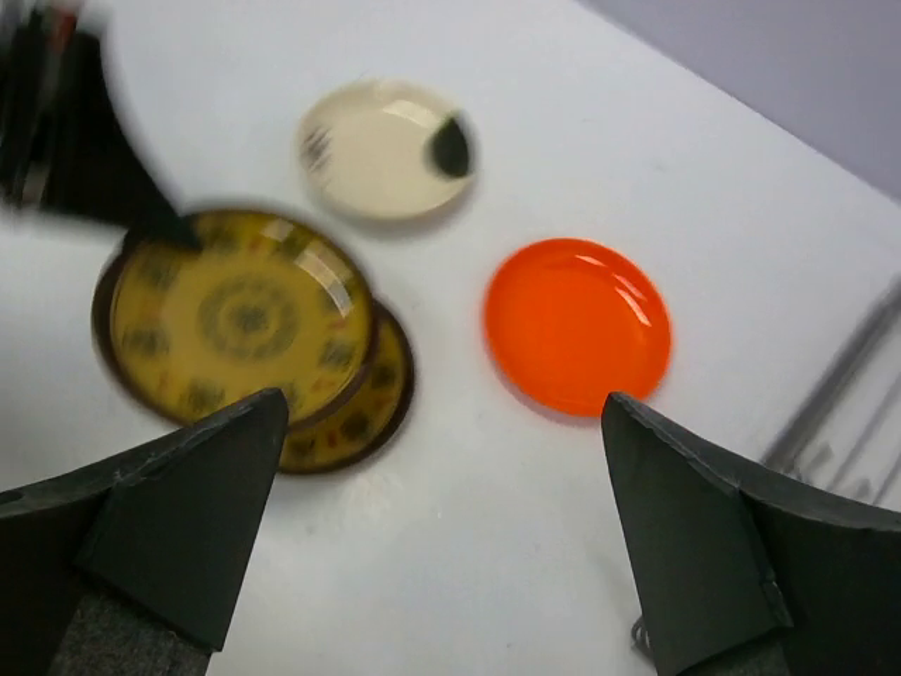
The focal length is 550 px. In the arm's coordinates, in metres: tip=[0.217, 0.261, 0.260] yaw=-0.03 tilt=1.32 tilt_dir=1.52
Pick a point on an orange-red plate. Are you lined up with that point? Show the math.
Orange-red plate: at (577, 323)
Spot straight below the gripper: (425, 522)
Gap right in the picture ≈ 0.116 m
Gap up in the picture ≈ 0.154 m
Picture right, in the arm's axes = (cos(yaw), sin(yaw)) = (cos(-0.03), sin(-0.03)) = (1.000, -0.030)
Picture up, in the arm's axes = (-sin(yaw), cos(yaw)) = (0.030, 1.000)
Move = gap right · picture right + gap up · picture up = 0.116 · (1.000, -0.030) + 0.154 · (0.030, 1.000) = (0.121, 0.151) m
New position = tip + move = (0.217, 0.261) + (0.121, 0.151) = (0.338, 0.412) m
Length of the move = √(0.121² + 0.151²) = 0.193 m
Lined up (within 0.02 m)? 0.193 ≥ 0.02, so no
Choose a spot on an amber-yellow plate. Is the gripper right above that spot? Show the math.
Amber-yellow plate: at (271, 309)
Spot straight below the gripper: (425, 522)
Gap right in the picture ≈ -0.099 m
Gap up in the picture ≈ 0.112 m
Picture right, in the arm's axes = (cos(yaw), sin(yaw)) = (cos(-0.03), sin(-0.03)) = (1.000, -0.030)
Picture up, in the arm's axes = (-sin(yaw), cos(yaw)) = (0.030, 1.000)
Move = gap right · picture right + gap up · picture up = -0.099 · (1.000, -0.030) + 0.112 · (0.030, 1.000) = (-0.096, 0.115) m
New position = tip + move = (0.217, 0.261) + (-0.096, 0.115) = (0.121, 0.376) m
Length of the move = √((-0.096)² + 0.115²) = 0.150 m
Lined up (within 0.02 m)? 0.150 ≥ 0.02, so no
